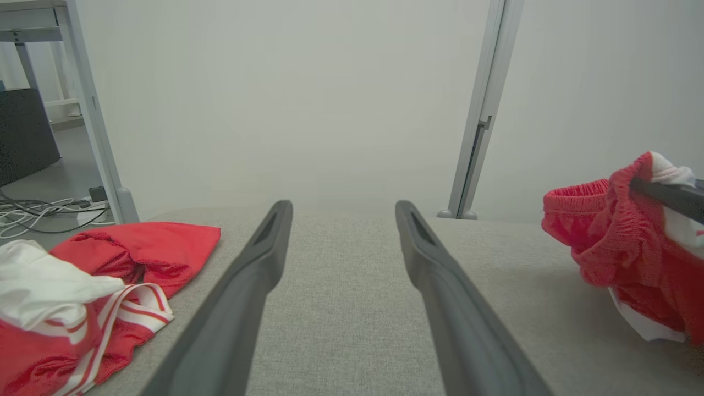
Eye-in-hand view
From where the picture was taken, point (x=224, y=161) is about 29.5 inches away.
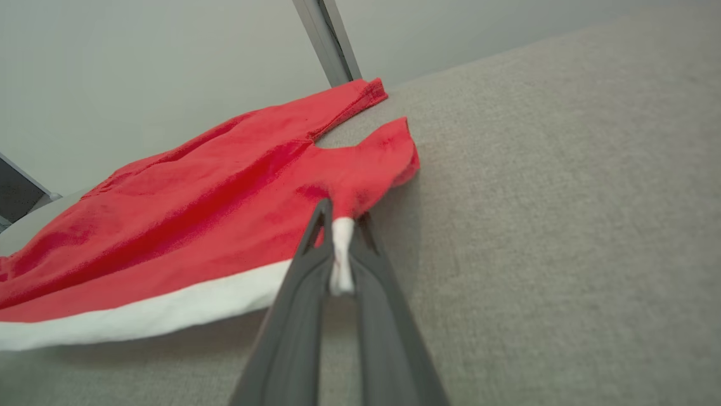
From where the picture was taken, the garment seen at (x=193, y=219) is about 8.1 inches away.
